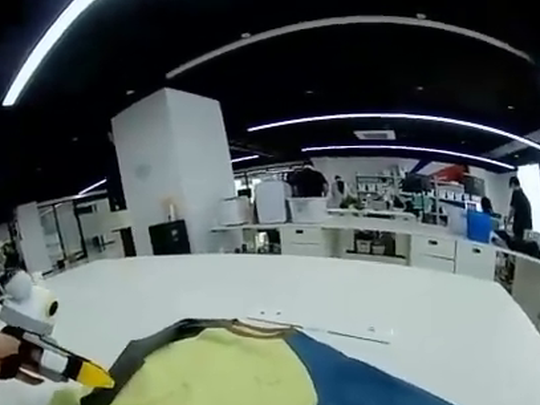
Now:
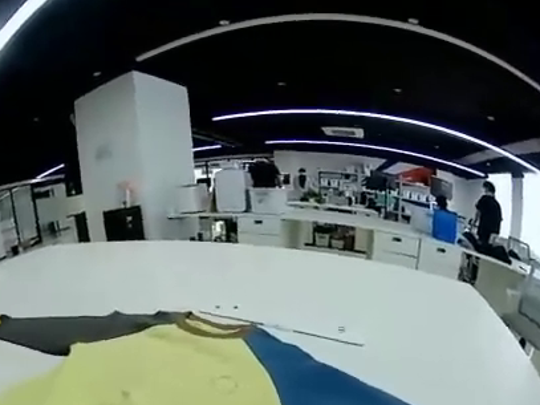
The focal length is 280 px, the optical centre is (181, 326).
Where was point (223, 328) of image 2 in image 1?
[266, 331]
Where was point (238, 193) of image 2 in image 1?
[278, 203]
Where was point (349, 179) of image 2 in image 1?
[386, 183]
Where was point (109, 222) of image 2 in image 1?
[155, 236]
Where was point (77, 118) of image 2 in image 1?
[115, 136]
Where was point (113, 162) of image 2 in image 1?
[154, 177]
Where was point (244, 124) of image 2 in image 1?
[278, 133]
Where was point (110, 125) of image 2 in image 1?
[148, 141]
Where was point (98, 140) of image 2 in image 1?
[138, 156]
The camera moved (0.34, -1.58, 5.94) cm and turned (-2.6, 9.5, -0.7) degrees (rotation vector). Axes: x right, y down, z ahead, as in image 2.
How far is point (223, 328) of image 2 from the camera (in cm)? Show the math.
In image 1: (266, 331)
Lens distortion: small
With the camera's turn undone = (266, 331) rotated by (2.6, -9.5, 0.7) degrees = (217, 319)
Parallax in y = 319 - 328 = -9 px, too small to triangulate
Depth: about 43.6 cm
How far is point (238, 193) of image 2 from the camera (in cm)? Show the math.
In image 1: (278, 203)
Lens distortion: too large to triangulate
Depth: about 223.1 cm
